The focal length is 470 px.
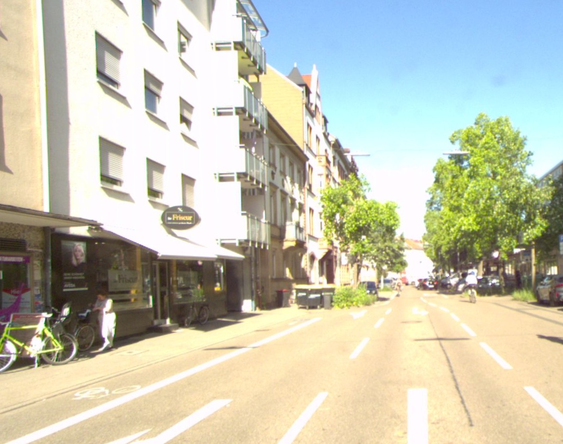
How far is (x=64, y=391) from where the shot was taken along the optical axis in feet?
29.5

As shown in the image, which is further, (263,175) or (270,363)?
(263,175)

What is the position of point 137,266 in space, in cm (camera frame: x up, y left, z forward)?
(-146, 406, 1607)

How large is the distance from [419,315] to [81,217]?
12245 mm

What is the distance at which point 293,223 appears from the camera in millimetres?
34466

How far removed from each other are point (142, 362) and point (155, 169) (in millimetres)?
7570

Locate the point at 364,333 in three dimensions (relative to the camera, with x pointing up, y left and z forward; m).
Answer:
(-3.38, -2.59, 13.99)

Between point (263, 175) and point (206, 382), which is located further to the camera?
point (263, 175)

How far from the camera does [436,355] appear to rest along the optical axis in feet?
30.1

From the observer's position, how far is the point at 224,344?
46.8 ft

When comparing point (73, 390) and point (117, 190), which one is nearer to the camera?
point (73, 390)

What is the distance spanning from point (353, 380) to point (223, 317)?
14.4 meters

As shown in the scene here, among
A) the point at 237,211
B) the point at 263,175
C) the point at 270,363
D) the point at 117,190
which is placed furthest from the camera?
the point at 263,175

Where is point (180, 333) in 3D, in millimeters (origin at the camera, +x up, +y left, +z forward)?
(-3781, 3086, 16855)

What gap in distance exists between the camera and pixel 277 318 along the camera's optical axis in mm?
21889

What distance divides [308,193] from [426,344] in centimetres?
2815

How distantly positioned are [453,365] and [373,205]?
20.1m

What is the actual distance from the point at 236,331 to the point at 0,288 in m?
7.00

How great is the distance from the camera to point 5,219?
10222 mm

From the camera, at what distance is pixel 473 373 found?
7.21 meters

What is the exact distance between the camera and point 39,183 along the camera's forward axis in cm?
1247

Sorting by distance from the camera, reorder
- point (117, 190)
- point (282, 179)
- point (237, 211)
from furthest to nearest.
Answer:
point (282, 179) > point (237, 211) > point (117, 190)

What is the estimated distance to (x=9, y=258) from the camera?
37.2 feet
